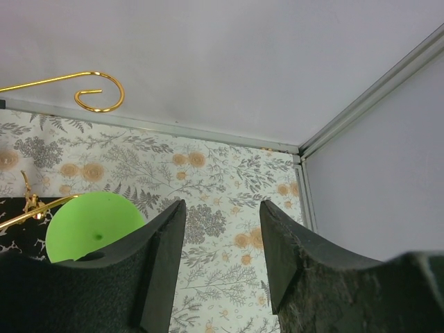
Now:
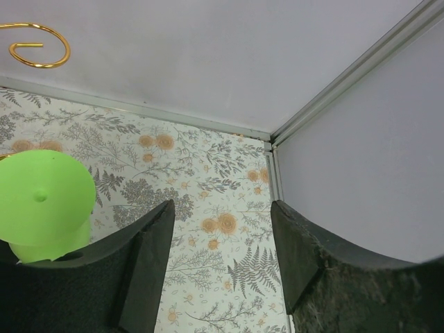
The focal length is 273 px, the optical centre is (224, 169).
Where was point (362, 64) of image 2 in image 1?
[393, 76]
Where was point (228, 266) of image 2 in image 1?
[262, 281]
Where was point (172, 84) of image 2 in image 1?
[203, 105]
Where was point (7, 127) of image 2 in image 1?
[56, 152]
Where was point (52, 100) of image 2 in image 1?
[93, 124]
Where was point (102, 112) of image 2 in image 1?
[138, 133]
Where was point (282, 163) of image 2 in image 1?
[312, 175]
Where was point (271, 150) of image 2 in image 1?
[300, 163]
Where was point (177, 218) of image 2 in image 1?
[210, 235]
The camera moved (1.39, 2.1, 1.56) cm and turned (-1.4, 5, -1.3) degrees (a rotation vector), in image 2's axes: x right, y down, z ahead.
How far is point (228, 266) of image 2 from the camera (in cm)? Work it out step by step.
Match in image 1: (262, 281)
Lens distortion: small
Without the rotation = (262, 281) rotated by (1.4, -5, 1.3) degrees = (235, 273)
Parallax in x = 235 − 228 = 7 px, too small to triangulate
Estimated depth ≈ 54.0 cm
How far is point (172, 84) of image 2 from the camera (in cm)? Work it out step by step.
Match in image 1: (203, 105)
Lens distortion: small
Without the rotation = (203, 105) rotated by (1.4, -5, 1.3) degrees = (180, 96)
Parallax in y = 96 − 84 = 12 px
Pixels from centre = 96 − 169 = -73 px
Depth = (focal length × move down − pixels from centre × move ahead) / parallax = (273 × 2.1 − (-73) × 1.56) / 12 = (573.3 − (-113.88)) / 12 = 687.18 / 12 = 57.3 cm
